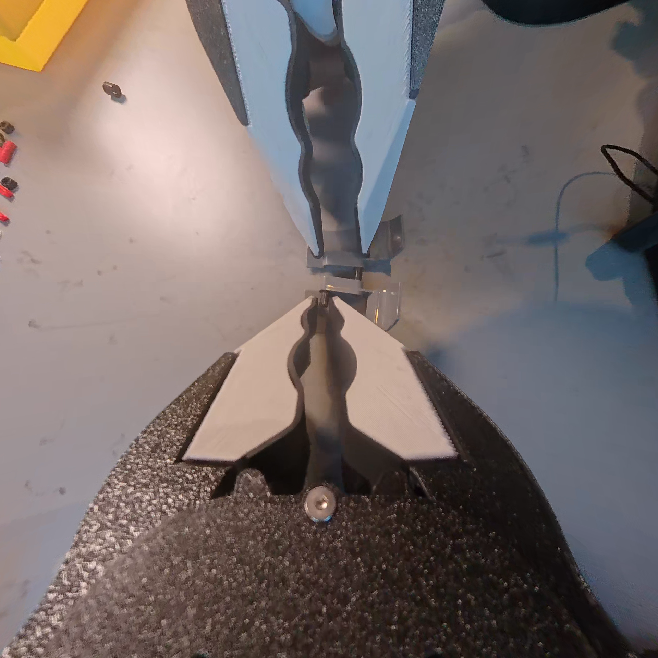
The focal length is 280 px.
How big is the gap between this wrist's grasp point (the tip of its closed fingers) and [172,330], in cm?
9.3

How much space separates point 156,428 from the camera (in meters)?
0.070

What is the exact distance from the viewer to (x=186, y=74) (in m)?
0.200

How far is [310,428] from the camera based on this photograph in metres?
0.144

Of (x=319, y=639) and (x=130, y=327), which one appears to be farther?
(x=130, y=327)

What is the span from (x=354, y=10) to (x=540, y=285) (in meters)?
0.147

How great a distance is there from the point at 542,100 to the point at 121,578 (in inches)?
10.95

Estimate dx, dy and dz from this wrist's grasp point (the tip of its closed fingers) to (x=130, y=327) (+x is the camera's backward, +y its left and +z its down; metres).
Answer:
(-0.011, 0.117, 0.014)

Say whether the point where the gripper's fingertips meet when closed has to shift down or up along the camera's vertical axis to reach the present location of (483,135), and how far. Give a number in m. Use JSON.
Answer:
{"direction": "up", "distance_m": 0.106}

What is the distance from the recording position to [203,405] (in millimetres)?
76

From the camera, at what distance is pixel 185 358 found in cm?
15.7

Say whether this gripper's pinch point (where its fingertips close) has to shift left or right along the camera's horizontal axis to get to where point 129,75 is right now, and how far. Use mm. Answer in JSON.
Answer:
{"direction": "left", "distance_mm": 147}

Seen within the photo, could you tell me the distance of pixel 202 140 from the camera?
0.614ft

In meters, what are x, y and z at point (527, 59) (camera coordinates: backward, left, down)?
(-0.180, -0.129, -0.176)

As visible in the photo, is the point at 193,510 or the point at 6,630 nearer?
the point at 193,510

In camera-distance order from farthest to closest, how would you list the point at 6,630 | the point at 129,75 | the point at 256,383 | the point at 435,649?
the point at 129,75, the point at 6,630, the point at 256,383, the point at 435,649

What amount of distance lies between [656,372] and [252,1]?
9.31 inches

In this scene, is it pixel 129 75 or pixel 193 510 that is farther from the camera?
pixel 129 75

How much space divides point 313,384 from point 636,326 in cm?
16.9

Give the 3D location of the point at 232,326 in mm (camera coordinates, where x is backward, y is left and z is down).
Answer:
(-159, 55, -1)

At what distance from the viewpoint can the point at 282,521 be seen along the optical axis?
0.162ft

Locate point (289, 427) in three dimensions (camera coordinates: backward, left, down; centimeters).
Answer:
(-7.1, 1.0, 2.5)

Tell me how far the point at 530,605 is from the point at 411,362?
6.0 cm

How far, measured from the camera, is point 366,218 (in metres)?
0.133

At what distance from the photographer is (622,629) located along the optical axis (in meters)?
0.116

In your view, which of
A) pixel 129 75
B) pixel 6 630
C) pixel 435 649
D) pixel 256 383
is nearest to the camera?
pixel 435 649

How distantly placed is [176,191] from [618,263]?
26.3 centimetres
